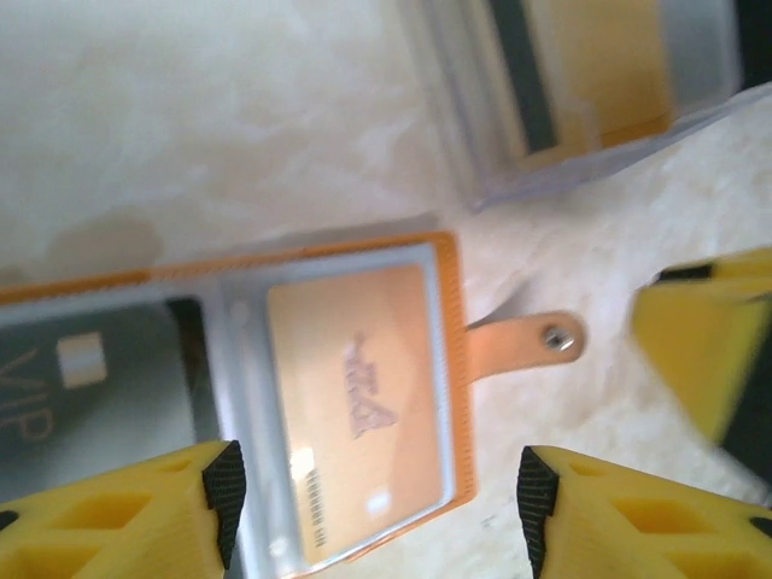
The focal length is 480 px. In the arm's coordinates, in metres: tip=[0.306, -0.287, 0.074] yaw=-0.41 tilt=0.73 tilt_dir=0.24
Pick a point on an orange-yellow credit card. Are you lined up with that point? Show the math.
Orange-yellow credit card: pixel (356, 404)
Spot straight below the gripper: (280, 409)
Error right in the image ~ 0.025 m
Error up in the image ~ -0.002 m
Image right, in the arm's axes = (cos(yaw), sin(yaw)) = (cos(-0.41), sin(-0.41)) = (0.917, -0.399)
Image up, in the arm's axes = (-sin(yaw), cos(yaw)) = (0.399, 0.917)
Move = error right * image right + error up * image up = 0.025 * (0.917, -0.399) + (-0.002) * (0.399, 0.917) = (0.022, -0.012) m
New position = tip + move = (0.306, -0.287) + (0.022, -0.012) = (0.328, -0.299) m
Distance to move = sqrt(0.022**2 + (-0.012)**2) = 0.025 m
Lined up (within 0.02 m)? 0.025 >= 0.02, so no
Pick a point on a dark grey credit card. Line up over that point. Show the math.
Dark grey credit card: pixel (97, 386)
Spot straight below the gripper: (280, 409)
Error right in the image ~ -0.045 m
Error up in the image ~ 0.012 m
Image right, in the arm's axes = (cos(yaw), sin(yaw)) = (cos(-0.41), sin(-0.41)) = (0.917, -0.399)
Image up, in the arm's axes = (-sin(yaw), cos(yaw)) = (0.399, 0.917)
Move = error right * image right + error up * image up = -0.045 * (0.917, -0.399) + 0.012 * (0.399, 0.917) = (-0.036, 0.029) m
New position = tip + move = (0.306, -0.287) + (-0.036, 0.029) = (0.270, -0.258) m
Distance to move = sqrt((-0.036)**2 + 0.029**2) = 0.046 m
Already lined up (within 0.02 m)? 0.046 >= 0.02, so no
